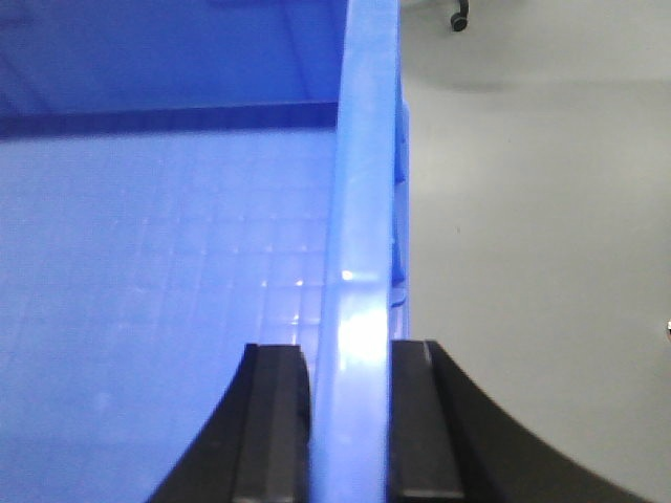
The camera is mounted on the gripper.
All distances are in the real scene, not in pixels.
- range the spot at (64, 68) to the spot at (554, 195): 94.9 centimeters
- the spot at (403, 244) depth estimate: 28.5 centimeters
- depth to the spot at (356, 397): 10.4 centimeters
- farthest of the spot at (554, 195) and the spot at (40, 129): the spot at (554, 195)
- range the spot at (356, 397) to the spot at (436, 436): 2.1 centimeters
